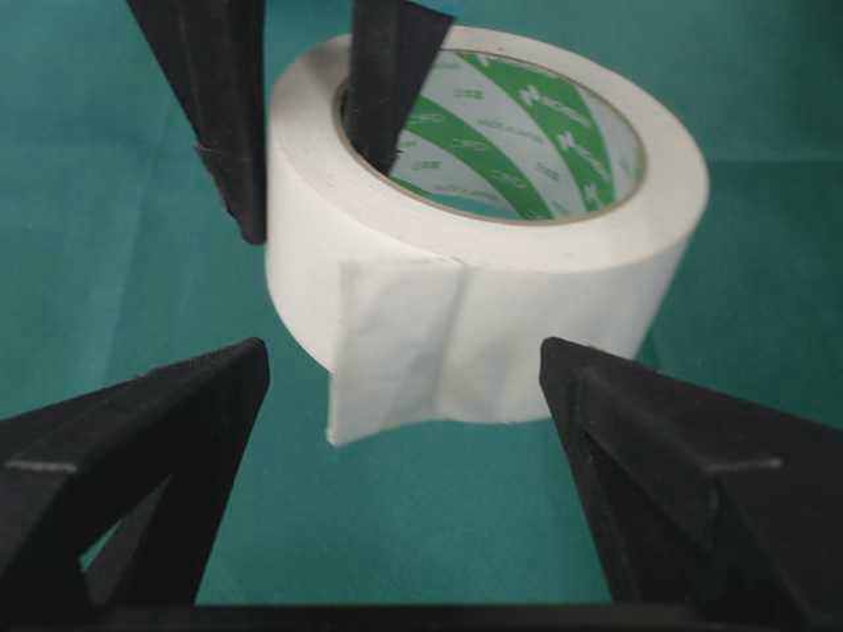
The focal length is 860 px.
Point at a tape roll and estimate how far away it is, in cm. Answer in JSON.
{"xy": [455, 312], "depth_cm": 17.5}
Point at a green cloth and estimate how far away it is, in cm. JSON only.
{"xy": [129, 275], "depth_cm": 40.4}
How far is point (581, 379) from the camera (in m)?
0.13
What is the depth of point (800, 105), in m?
0.55
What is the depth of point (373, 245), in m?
0.17
